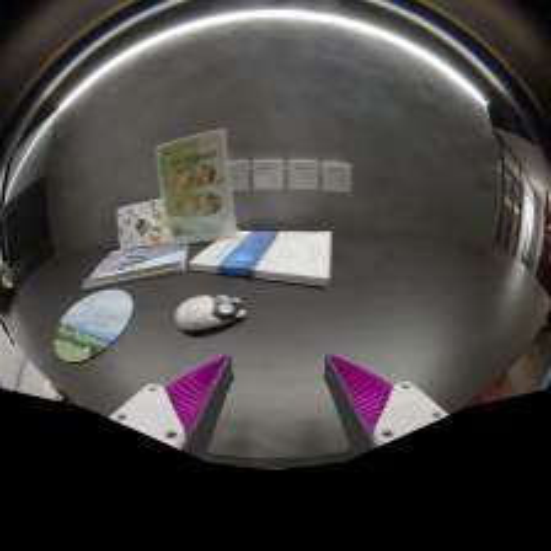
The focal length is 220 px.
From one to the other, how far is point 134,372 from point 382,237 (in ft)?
2.559

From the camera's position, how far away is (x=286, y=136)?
1.798 ft

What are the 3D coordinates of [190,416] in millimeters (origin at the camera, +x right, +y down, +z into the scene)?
(-40, 67, 79)

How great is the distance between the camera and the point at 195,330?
0.300 metres

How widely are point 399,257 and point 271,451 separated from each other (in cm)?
57.1

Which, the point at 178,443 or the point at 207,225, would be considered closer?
the point at 178,443

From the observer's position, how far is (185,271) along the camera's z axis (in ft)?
1.558

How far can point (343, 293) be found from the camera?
386 mm

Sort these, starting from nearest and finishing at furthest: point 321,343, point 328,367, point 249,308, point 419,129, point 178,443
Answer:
point 178,443 → point 328,367 → point 321,343 → point 249,308 → point 419,129

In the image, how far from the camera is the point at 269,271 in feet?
1.401

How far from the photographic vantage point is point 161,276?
0.456m

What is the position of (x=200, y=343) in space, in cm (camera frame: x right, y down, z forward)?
(-10.6, 9.6, 28.0)

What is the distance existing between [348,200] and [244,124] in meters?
0.406

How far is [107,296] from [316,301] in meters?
0.454

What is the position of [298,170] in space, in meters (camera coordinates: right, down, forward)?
(0.070, -0.317, 0.602)

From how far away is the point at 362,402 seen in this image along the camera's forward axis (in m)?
0.089

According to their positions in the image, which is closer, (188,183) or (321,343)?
(321,343)

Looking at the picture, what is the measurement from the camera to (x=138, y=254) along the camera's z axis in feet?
1.816

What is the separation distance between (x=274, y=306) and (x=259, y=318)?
3.9 cm

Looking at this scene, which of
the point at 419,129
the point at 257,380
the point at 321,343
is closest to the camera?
the point at 257,380

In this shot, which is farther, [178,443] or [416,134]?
[416,134]

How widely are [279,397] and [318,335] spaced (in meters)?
0.113

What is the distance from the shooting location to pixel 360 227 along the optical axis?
26.91 inches
